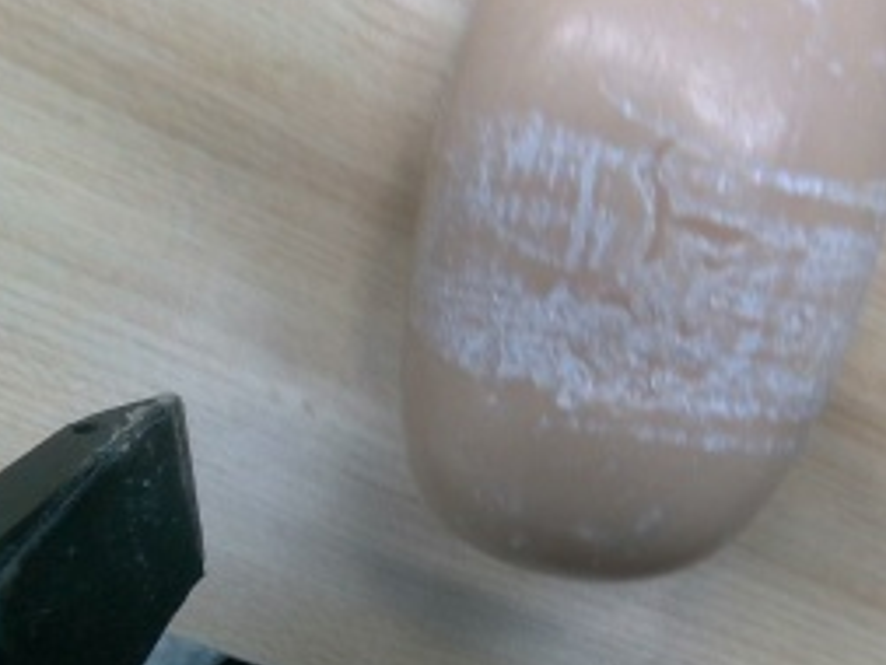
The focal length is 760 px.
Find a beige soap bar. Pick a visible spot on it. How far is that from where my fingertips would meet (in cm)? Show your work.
Where the fingertips would meet: at (580, 442), depth ≈ 11.2 cm
Beige soap bar: at (667, 138), depth ≈ 8.2 cm
Forward = object depth − fingertip depth = 8.2 − 11.2 = -3.0 cm
Right of the fingertips ≈ 0.7 cm
Down from the fingertips ≈ -3.5 cm
Distance = √(forward² + right² + down²) = √((-3.0)² + 0.7² + (-3.5)²) = 4.7 cm
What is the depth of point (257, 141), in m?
0.107
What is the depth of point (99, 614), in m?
0.071
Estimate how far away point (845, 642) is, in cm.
13.7
